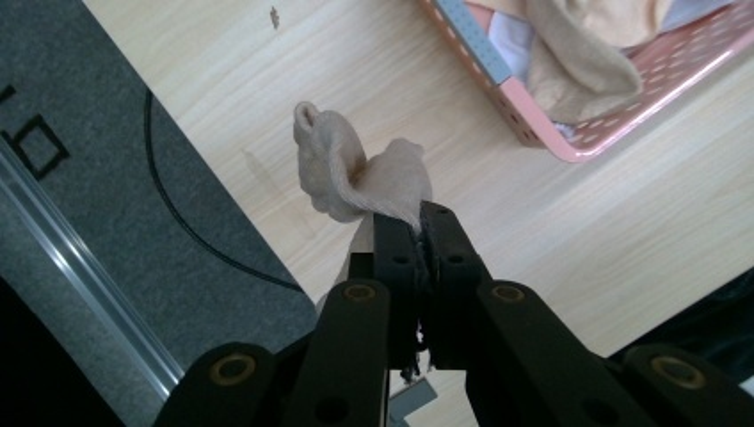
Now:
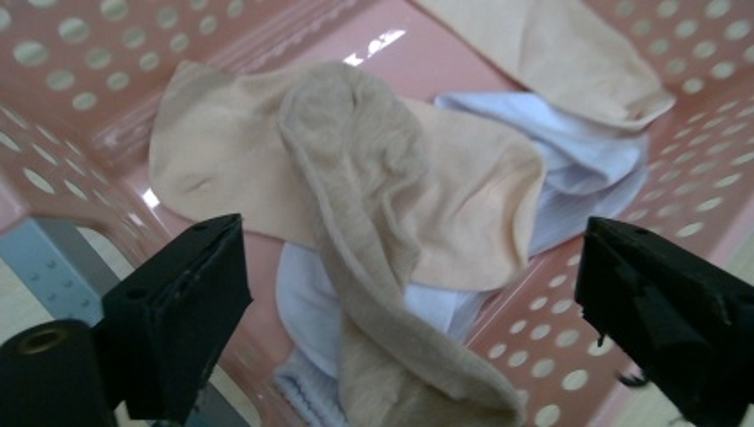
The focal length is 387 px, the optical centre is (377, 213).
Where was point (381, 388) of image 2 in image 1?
[552, 90]
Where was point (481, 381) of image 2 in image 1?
[619, 71]
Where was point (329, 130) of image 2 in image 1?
out of view
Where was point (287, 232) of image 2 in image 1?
[497, 4]
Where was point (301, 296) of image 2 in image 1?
[504, 44]
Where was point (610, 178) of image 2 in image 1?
out of view
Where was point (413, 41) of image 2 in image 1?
out of view
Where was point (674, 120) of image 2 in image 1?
out of view
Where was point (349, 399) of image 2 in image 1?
[533, 95]
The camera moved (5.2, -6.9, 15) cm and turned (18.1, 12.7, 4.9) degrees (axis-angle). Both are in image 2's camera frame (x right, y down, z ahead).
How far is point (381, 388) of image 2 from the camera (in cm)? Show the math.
In image 1: (552, 90)
Lens distortion: small
With the camera's turn undone = (552, 90) rotated by (-18.1, -12.7, -4.9) degrees = (446, 211)
Disparity in y = 211 - 388 = -177 px
Pixels from centre = 211 - 213 = -2 px
Depth = (focal length × move down - pixels from centre × move ahead) / disparity = (387 × (-6.9) - (-2) × 15) / (-177) = (-2670.3 - (-30)) / (-177) = -2640.3 / (-177) = 14.9 cm
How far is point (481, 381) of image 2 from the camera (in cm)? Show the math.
In image 1: (619, 71)
Lens distortion: small
With the camera's turn undone = (619, 71) rotated by (-18.1, -12.7, -4.9) degrees = (496, 193)
Disparity in y = 193 - 381 = -188 px
Pixels from centre = 193 - 213 = -20 px
Depth = (focal length × move down - pixels from centre × move ahead) / disparity = (387 × (-6.9) - (-20) × 15) / (-188) = (-2670.3 - (-300)) / (-188) = -2370.3 / (-188) = 12.6 cm
